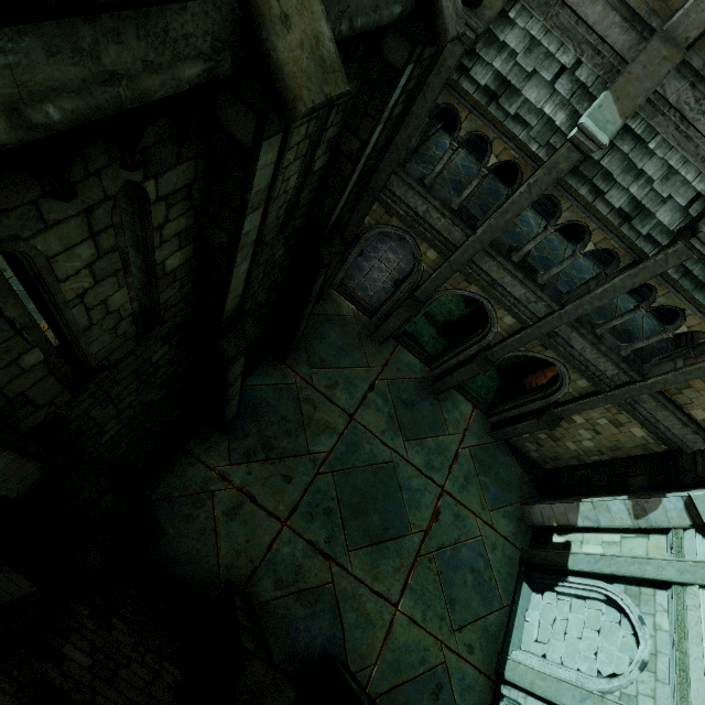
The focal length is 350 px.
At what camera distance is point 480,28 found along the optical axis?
6.50m

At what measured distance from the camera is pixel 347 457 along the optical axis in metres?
11.9

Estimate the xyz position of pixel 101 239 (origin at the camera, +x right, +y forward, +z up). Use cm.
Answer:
(-213, 299, 96)

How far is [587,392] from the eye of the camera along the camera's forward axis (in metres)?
11.5

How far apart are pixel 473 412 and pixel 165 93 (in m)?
14.8

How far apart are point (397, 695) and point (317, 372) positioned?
375 inches

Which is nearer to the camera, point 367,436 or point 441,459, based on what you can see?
point 367,436

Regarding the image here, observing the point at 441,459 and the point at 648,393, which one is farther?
the point at 441,459

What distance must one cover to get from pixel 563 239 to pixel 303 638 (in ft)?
52.1

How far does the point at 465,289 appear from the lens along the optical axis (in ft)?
36.6

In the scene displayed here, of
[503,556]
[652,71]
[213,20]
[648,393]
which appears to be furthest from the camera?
[503,556]

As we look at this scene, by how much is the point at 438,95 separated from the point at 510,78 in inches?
57.3

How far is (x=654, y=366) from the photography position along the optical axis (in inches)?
394

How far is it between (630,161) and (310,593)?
13108 mm

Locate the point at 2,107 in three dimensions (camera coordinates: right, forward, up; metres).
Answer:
(-1.59, 1.60, 1.11)

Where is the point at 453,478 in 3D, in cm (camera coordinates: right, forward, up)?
(378, 1321, -473)

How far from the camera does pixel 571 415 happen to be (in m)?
12.3

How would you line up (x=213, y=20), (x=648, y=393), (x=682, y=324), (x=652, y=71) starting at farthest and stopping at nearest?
(x=648, y=393) → (x=682, y=324) → (x=652, y=71) → (x=213, y=20)

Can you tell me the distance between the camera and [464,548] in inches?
482

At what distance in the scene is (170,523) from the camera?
9180 mm

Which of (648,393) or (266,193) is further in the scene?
(648,393)

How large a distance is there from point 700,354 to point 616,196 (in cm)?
492

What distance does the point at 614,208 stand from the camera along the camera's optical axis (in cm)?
777
